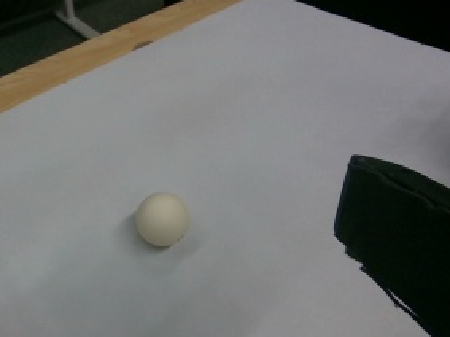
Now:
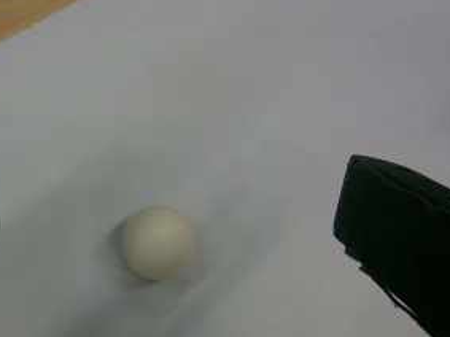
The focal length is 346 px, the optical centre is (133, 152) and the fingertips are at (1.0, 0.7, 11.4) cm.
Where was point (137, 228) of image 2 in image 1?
[143, 207]
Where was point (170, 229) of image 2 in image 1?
[167, 204]
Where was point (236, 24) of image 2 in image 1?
[223, 80]
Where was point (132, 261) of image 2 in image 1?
[141, 231]
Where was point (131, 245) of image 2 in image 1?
[139, 216]
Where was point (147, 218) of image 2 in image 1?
[150, 200]
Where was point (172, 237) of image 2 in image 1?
[169, 209]
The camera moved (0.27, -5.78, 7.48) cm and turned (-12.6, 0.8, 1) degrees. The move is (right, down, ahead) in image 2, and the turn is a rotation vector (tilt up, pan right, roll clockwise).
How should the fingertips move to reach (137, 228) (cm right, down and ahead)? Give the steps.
Match in image 1: (143, 207)
Lens distortion: small
With the camera's turn undone = (143, 207) rotated by (12.6, -0.8, -1) degrees = (138, 130)
Shift in y = 130 - 228 = -98 px
Pixels from centre = 130 - 152 = -22 px
Depth = (focal length * move down - pixels from centre * move ahead) / shift = (346 * (-5.78) - (-22) * 7.48) / (-98) = (-1999.88 - (-164.56)) / (-98) = -1835.32 / (-98) = 18.7 cm
Right of the camera = (x - centre x) * depth / focal length = (137 - 133) * 18.7 / 346 = 0.2 cm
Down from the camera = (y - centre y) * depth / focal length = (228 - 152) * 18.7 / 346 = 4.1 cm
Offset = (right, down, depth) - fingertips = (0.2, 4.1, 18.7) - (1.0, 0.7, 11.4) = (-0.8, 3.4, 7.3) cm
Between the fingers? no
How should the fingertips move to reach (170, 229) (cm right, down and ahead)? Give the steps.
Match in image 1: (167, 204)
Lens distortion: small
With the camera's turn undone = (167, 204) rotated by (12.6, -0.8, -1) degrees = (162, 127)
Shift in y = 127 - 229 = -102 px
Pixels from centre = 127 - 152 = -25 px
Depth = (focal length * move down - pixels from centre * move ahead) / shift = (346 * (-5.78) - (-25) * 7.48) / (-102) = (-1999.88 - (-187)) / (-102) = -1812.88 / (-102) = 17.8 cm
Right of the camera = (x - centre x) * depth / focal length = (170 - 133) * 17.8 / 346 = 1.9 cm
Down from the camera = (y - centre y) * depth / focal length = (229 - 152) * 17.8 / 346 = 4.0 cm
Offset = (right, down, depth) - fingertips = (1.9, 4.0, 17.8) - (1.0, 0.7, 11.4) = (0.9, 3.3, 6.4) cm
Between the fingers? no
